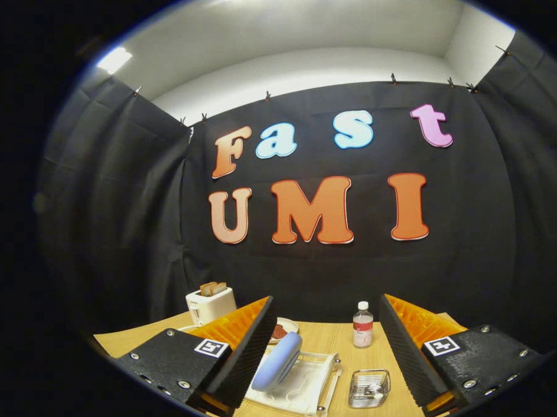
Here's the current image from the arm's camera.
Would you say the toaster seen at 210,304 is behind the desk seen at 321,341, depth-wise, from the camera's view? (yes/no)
yes
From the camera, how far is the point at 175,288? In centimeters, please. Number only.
98.7
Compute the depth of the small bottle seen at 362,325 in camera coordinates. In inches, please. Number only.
16.4
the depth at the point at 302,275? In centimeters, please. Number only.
78.2
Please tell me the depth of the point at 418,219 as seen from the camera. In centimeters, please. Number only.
61.2
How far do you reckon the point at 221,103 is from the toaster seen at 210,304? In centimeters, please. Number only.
135.6
